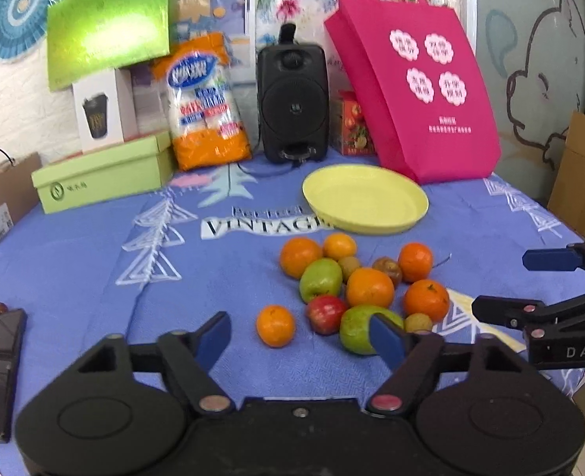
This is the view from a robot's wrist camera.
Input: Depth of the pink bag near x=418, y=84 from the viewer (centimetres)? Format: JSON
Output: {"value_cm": 46.6}
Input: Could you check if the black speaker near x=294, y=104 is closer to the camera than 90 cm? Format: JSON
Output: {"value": true}
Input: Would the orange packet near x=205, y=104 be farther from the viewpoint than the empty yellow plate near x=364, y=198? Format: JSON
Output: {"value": true}
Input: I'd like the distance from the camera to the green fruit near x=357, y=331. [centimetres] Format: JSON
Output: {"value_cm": 20.2}
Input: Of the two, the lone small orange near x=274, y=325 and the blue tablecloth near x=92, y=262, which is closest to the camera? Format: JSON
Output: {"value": "lone small orange"}
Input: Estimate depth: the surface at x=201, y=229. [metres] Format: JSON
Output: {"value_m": 0.364}
